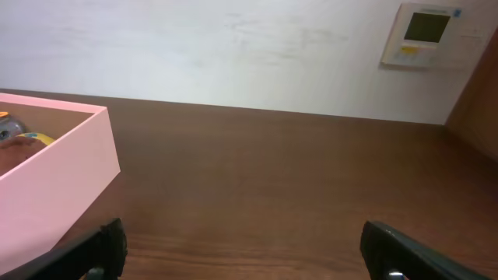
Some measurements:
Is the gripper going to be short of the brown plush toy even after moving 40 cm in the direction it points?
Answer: no
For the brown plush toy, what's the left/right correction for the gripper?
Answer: left 22.5 cm
